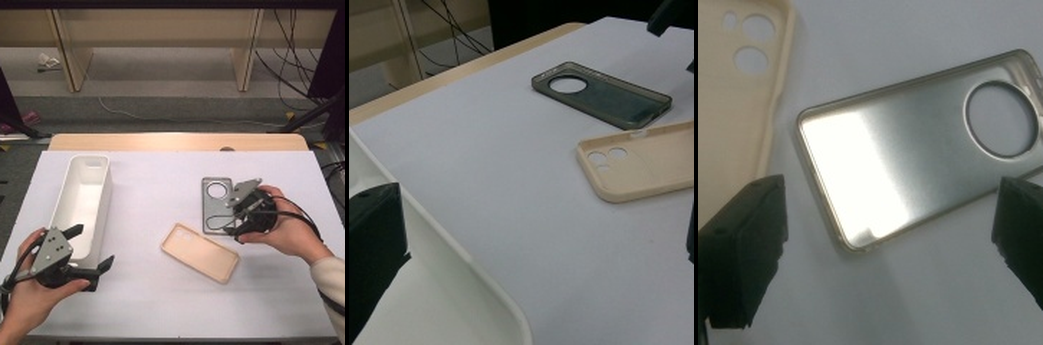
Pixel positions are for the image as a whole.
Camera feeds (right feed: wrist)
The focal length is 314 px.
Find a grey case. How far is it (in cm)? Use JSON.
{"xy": [918, 160], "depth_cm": 18.3}
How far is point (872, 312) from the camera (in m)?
0.157
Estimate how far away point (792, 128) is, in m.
0.167
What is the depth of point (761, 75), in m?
0.168
